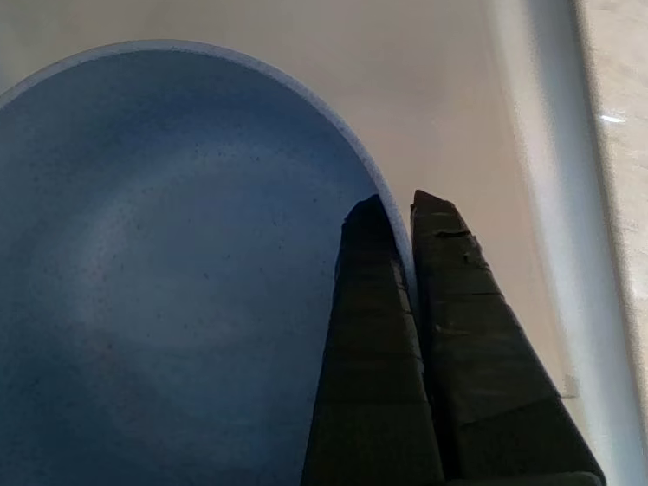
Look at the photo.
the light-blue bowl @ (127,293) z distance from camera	6.4 inches
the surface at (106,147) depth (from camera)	6.0 inches
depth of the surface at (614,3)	7.4 inches
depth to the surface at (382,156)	10.8 inches
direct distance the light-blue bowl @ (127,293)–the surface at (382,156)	5.9 inches
